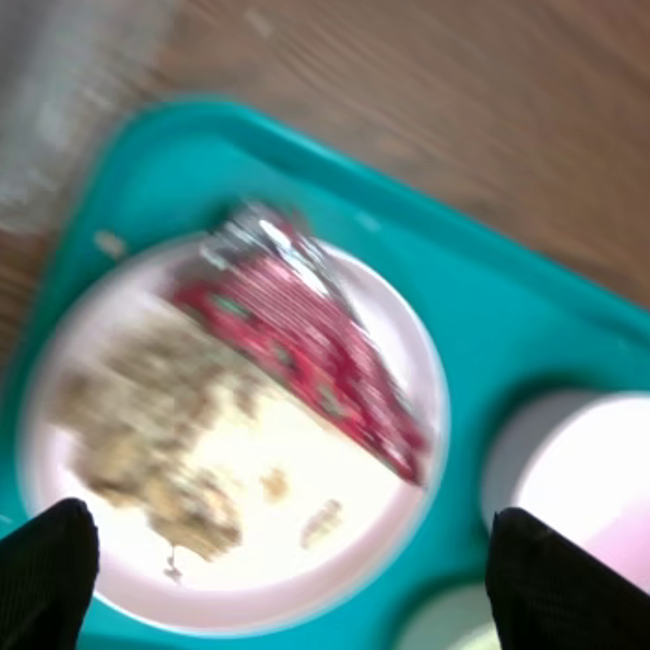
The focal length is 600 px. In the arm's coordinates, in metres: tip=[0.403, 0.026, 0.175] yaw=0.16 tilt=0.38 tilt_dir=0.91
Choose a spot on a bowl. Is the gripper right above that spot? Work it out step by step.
Bowl: pixel (599, 462)
Where the gripper would land: (180, 318)
Gap right in the picture ≈ 0.213 m
Gap up in the picture ≈ -0.083 m
Picture right, in the arm's axes = (cos(yaw), sin(yaw)) = (cos(0.16), sin(0.16)) = (0.987, 0.159)
Picture up, in the arm's axes = (-sin(yaw), cos(yaw)) = (-0.159, 0.987)
Move = gap right · picture right + gap up · picture up = 0.213 · (0.987, 0.159) + (-0.083) · (-0.159, 0.987) = (0.223, -0.048) m
Target = tip + move = (0.403, 0.026) + (0.223, -0.048) = (0.626, -0.022) m
Length of the move = √(0.223² + (-0.048)²) = 0.228 m
Lined up (within 0.02 m)? 0.228 ≥ 0.02, so no
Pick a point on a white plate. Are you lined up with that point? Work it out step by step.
White plate: pixel (252, 604)
Where the gripper would land: (180, 318)
Gap right in the picture ≈ 0.031 m
Gap up in the picture ≈ -0.143 m
Picture right, in the arm's axes = (cos(yaw), sin(yaw)) = (cos(0.16), sin(0.16)) = (0.987, 0.159)
Picture up, in the arm's axes = (-sin(yaw), cos(yaw)) = (-0.159, 0.987)
Move = gap right · picture right + gap up · picture up = 0.031 · (0.987, 0.159) + (-0.143) · (-0.159, 0.987) = (0.053, -0.136) m
Target = tip + move = (0.403, 0.026) + (0.053, -0.136) = (0.456, -0.110) m
Length of the move = √(0.053² + (-0.136)²) = 0.146 m
Lined up (within 0.02 m)? 0.146 ≥ 0.02, so no
